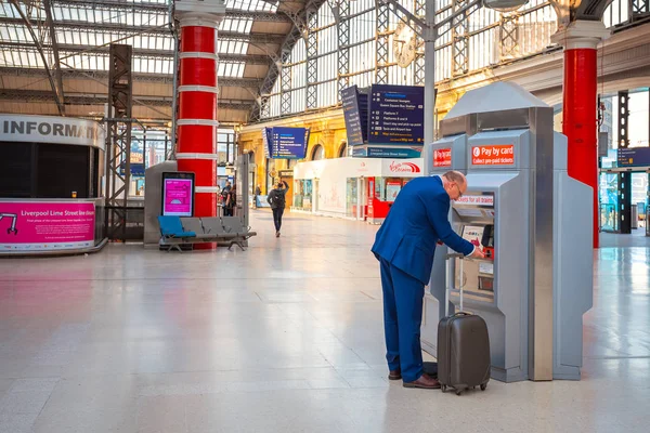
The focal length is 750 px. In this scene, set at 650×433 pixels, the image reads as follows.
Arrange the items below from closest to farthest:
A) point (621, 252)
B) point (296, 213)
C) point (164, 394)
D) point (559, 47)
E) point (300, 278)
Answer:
point (164, 394) < point (300, 278) < point (621, 252) < point (559, 47) < point (296, 213)

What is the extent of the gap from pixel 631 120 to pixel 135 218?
679 inches

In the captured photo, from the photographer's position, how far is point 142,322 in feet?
25.2

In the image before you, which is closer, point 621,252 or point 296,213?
point 621,252

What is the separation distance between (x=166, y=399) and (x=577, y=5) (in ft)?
57.3

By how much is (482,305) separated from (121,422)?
267 centimetres

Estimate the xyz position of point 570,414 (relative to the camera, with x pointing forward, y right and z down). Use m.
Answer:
(4.59, 1.50, 1.21)

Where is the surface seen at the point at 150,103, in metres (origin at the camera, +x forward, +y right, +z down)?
(59.00, -13.77, -8.91)

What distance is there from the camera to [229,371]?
5566 mm

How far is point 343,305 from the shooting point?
8953 mm

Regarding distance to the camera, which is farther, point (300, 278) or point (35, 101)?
point (35, 101)

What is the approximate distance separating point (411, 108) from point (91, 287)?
13295 millimetres

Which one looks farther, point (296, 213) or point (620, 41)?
point (296, 213)

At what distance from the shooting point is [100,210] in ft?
55.4

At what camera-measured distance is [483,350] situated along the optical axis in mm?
5035

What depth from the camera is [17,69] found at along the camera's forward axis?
53.0 m

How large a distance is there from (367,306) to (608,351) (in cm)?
308

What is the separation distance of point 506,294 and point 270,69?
53.0 meters

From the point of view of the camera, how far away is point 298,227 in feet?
94.1

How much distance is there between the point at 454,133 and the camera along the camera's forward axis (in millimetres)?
5926

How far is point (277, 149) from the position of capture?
46.8 m

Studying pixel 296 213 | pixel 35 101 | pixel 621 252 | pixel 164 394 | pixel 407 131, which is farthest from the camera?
pixel 35 101

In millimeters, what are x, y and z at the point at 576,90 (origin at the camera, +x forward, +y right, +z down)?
(18781, 6310, -3162)
